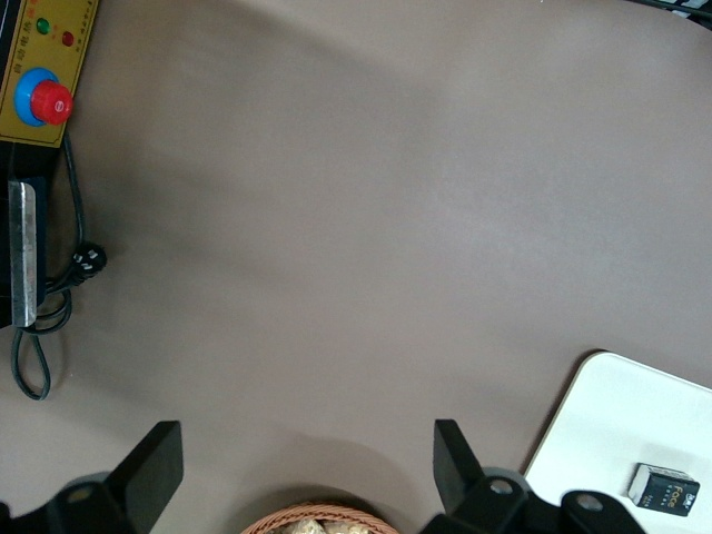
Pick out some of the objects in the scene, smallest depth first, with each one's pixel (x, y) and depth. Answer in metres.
- yellow control box: [52, 36]; 0.428 m
- brown wicker basket: [304, 511]; 0.532 m
- small black box: [652, 487]; 0.550 m
- white tray: [617, 413]; 0.550 m

